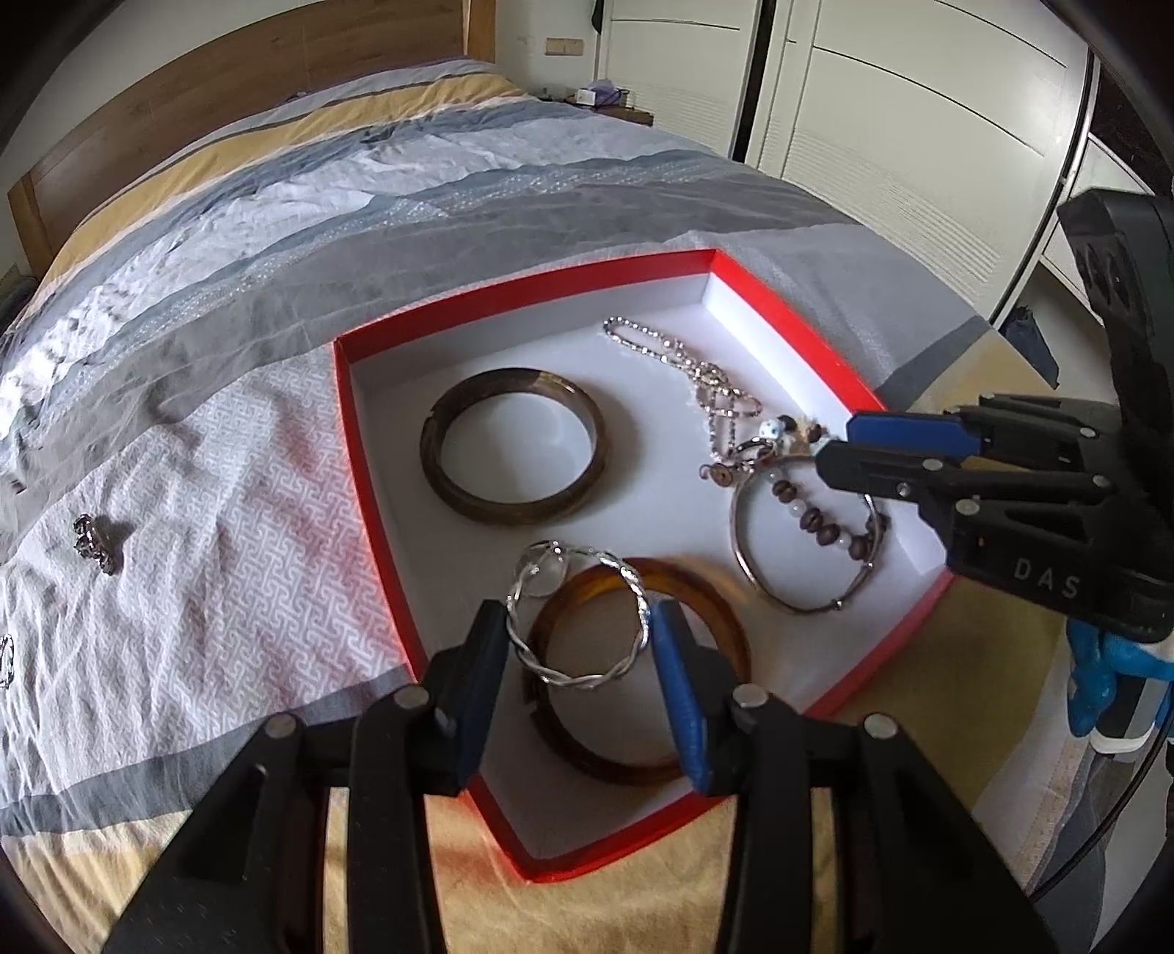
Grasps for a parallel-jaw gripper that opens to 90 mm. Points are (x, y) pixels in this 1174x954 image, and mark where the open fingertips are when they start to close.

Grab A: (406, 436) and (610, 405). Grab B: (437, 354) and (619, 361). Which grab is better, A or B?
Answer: A

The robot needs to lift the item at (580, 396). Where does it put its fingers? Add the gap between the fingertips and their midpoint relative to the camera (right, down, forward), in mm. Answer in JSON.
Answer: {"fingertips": [[413, 431], [621, 433]], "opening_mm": 88, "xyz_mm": [-27, -26, 183]}

